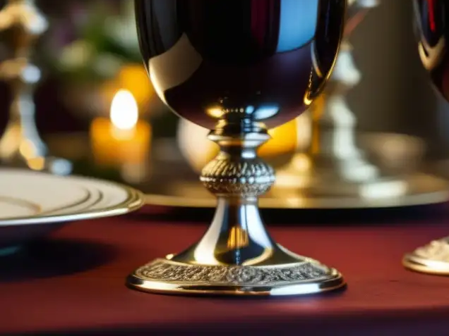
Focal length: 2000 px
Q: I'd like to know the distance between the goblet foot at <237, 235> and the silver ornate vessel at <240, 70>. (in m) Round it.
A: ~0.07 m
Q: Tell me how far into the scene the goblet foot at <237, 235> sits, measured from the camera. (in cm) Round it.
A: ~80 cm
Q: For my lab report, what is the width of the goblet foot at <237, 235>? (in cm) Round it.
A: ~8 cm
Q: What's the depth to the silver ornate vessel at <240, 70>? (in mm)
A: ~779 mm
